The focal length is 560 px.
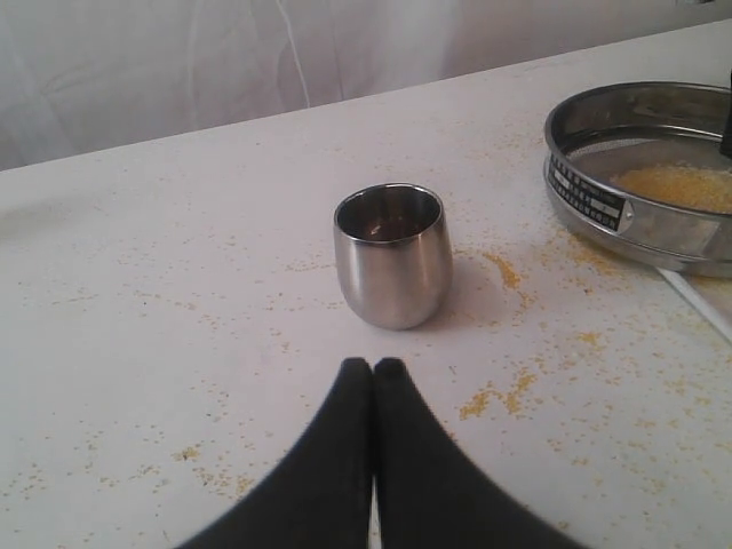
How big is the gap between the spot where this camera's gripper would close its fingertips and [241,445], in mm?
203

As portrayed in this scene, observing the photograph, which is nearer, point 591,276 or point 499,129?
point 591,276

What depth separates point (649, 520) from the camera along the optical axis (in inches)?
9.47

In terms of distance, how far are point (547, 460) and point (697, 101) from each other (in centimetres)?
35.7

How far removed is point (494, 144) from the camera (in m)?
0.550

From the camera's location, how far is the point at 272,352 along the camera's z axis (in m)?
0.353

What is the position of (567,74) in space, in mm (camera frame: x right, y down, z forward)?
(242, -208, 675)

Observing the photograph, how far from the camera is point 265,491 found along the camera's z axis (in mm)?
71

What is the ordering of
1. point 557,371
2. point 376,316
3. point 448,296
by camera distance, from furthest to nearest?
point 448,296 > point 376,316 > point 557,371

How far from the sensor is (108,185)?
582 millimetres

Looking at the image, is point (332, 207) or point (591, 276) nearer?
point (591, 276)

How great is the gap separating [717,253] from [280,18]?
21.63 inches

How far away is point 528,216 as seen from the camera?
1.455 ft

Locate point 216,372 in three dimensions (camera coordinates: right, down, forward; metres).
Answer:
(-0.090, 0.075, 0.345)

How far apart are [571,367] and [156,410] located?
23.7 centimetres

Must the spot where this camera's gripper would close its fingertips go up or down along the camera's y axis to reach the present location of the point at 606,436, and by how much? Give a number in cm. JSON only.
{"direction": "down", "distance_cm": 5.9}

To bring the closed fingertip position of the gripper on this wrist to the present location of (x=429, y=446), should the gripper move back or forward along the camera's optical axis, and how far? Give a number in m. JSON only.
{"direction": "back", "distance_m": 0.038}

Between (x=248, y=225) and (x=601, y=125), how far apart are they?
31.3cm

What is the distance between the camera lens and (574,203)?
386 millimetres

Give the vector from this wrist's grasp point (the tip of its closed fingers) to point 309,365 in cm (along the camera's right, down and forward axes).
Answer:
(-3.5, 3.8, 22.0)

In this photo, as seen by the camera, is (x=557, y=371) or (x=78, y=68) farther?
(x=78, y=68)

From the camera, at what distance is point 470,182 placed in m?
0.497

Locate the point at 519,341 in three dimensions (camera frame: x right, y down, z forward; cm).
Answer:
(9.2, 5.5, 33.5)

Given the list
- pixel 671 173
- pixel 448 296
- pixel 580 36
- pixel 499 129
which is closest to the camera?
pixel 448 296

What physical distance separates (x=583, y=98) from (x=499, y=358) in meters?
0.251

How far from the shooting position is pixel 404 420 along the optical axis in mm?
89

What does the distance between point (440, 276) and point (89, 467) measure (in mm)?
217
